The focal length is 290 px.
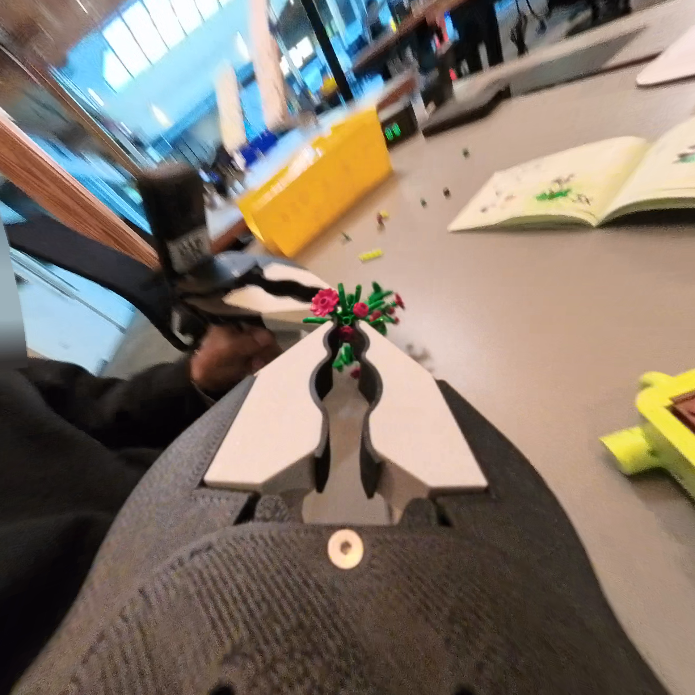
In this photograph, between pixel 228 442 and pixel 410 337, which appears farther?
pixel 410 337

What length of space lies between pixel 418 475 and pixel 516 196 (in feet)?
1.035

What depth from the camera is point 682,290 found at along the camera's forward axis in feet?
0.544

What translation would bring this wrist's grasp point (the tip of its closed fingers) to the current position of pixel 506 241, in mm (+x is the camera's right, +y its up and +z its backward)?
(146, 82, -114)

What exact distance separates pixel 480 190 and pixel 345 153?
0.889 ft

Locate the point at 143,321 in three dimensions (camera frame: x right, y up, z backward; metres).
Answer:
(-2.846, 0.361, -4.062)

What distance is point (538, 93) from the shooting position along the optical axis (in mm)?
426

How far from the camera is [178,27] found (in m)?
4.366

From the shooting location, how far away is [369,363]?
102mm

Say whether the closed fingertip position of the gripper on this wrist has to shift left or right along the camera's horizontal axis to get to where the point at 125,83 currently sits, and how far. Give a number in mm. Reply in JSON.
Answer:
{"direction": "left", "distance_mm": 3398}

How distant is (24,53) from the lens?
11.901 feet

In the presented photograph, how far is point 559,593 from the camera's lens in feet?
0.147

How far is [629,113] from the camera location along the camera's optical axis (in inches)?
11.41

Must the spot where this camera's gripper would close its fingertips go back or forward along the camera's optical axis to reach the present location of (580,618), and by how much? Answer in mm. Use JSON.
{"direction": "back", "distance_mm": 110}

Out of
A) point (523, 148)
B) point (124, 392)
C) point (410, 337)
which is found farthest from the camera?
point (523, 148)

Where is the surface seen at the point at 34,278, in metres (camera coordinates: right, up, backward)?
(-4.032, 0.885, -3.761)

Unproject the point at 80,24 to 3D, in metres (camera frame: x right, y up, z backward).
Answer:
(-3.445, 4.168, -3.758)

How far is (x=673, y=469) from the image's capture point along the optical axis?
0.371 ft

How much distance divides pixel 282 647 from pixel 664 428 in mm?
137

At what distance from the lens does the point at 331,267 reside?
426mm

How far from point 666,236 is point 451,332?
0.146 meters

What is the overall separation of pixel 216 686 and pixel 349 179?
1.980 ft

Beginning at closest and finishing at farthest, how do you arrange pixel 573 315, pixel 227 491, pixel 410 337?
pixel 227 491
pixel 573 315
pixel 410 337

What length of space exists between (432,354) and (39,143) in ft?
21.944

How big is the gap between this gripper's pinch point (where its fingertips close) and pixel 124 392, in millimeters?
319

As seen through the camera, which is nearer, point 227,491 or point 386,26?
point 227,491
